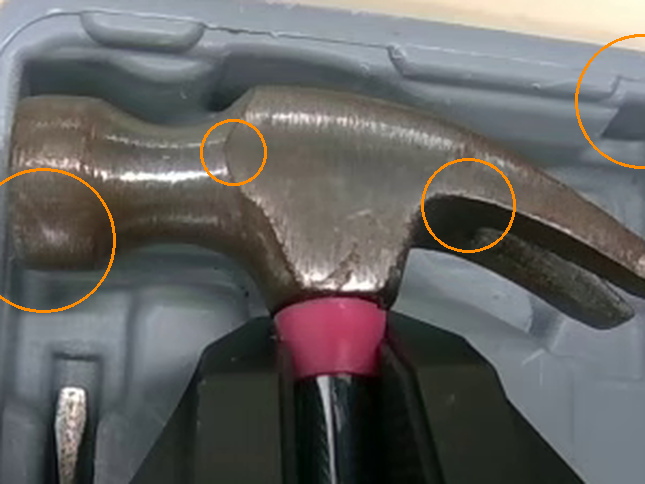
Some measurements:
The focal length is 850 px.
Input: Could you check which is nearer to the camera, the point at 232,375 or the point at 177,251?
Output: point at 232,375
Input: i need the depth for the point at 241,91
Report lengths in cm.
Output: 12.1
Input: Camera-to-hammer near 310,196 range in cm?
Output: 9.3
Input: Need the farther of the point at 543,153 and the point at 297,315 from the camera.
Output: point at 543,153
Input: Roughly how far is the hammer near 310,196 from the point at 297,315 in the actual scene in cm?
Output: 1.3
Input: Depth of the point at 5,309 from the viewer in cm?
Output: 10.6
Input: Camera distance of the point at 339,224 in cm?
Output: 9.3
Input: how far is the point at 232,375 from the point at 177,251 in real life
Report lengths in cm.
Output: 3.7
